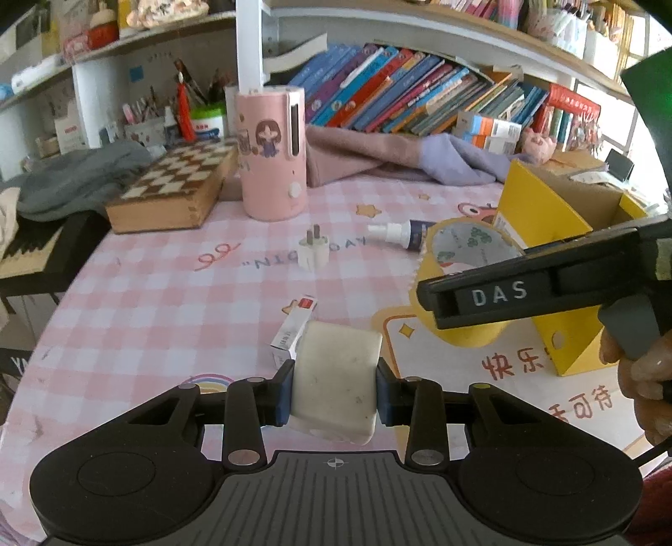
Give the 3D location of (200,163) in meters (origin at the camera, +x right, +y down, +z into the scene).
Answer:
(-0.212, -0.197, 0.425)

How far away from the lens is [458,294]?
4.34 inches

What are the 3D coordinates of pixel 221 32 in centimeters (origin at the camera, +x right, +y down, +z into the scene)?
(-28.9, -64.4, 54.3)

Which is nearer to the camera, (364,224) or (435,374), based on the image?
(435,374)

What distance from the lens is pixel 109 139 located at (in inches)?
21.32

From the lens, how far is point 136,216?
35.0 centimetres

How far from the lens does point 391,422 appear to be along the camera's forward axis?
3.83 inches

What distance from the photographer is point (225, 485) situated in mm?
50

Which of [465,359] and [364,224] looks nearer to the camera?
[465,359]

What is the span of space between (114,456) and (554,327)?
1.045ft

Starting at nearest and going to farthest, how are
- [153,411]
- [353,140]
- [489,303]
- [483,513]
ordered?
[483,513] < [153,411] < [489,303] < [353,140]

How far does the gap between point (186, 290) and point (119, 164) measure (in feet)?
1.02

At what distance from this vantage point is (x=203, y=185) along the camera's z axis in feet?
1.21

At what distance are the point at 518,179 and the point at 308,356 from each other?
0.31m

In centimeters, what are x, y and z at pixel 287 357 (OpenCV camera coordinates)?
(-3.6, 4.7, 21.7)

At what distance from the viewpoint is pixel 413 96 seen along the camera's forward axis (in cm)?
53.9

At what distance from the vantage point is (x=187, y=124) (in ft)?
1.59

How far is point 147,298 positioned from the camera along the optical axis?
11.00 inches

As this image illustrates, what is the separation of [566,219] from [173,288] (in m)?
0.39

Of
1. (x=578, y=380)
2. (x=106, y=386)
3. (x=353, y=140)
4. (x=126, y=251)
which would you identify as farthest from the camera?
(x=353, y=140)

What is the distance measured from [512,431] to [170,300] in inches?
11.88

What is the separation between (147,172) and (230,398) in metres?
0.48

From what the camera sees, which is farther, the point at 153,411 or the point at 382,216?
the point at 382,216
